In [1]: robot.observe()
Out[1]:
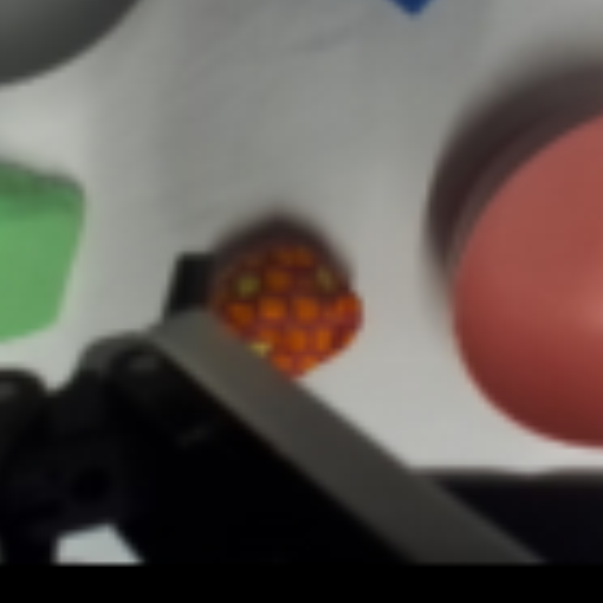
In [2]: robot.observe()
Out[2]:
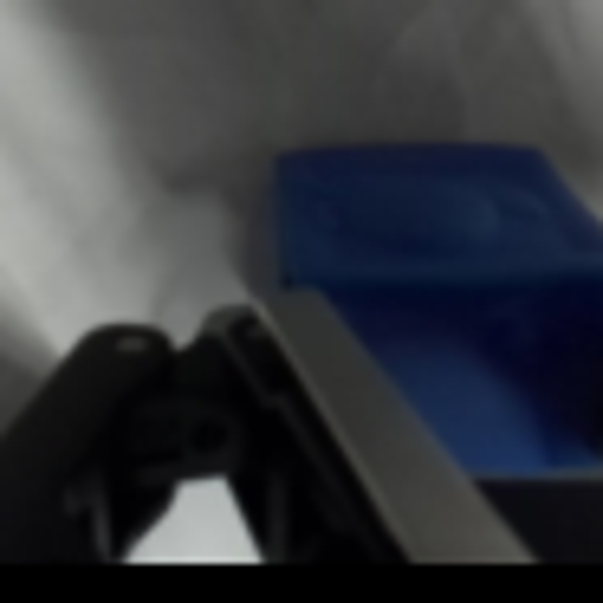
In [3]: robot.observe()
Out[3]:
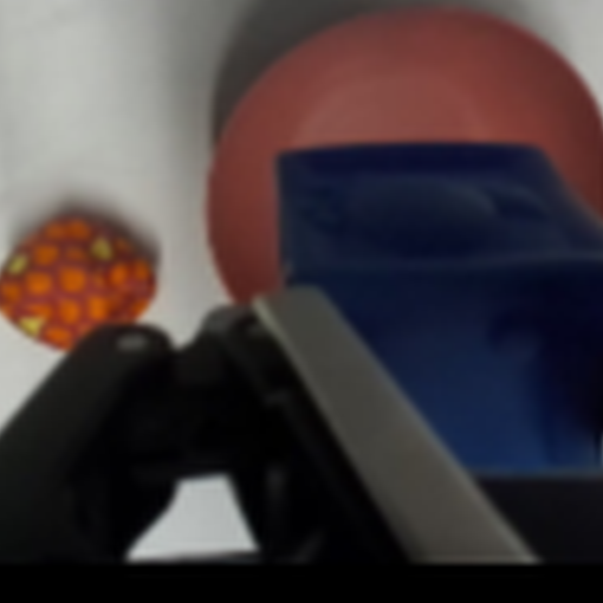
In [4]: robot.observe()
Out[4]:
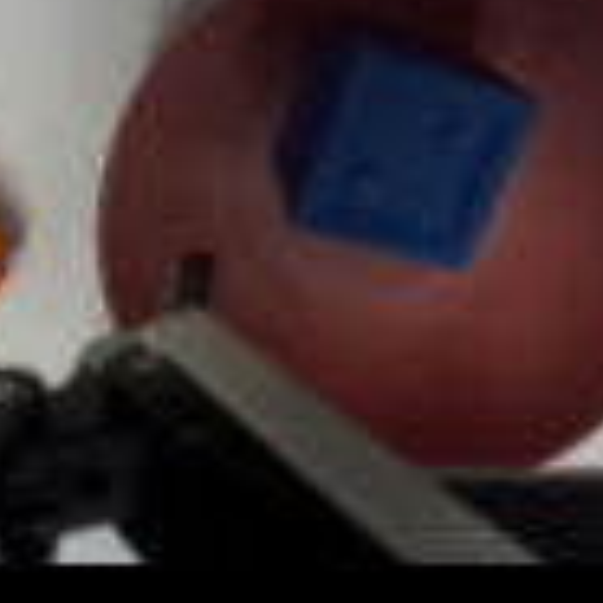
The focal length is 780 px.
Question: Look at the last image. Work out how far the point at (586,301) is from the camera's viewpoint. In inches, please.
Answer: In camera coordinates, the point at (586,301) has a depth of 10.6 inches.

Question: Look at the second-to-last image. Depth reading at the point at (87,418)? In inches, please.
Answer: The point at (87,418) appears at a camera distance of 3.8 inches.

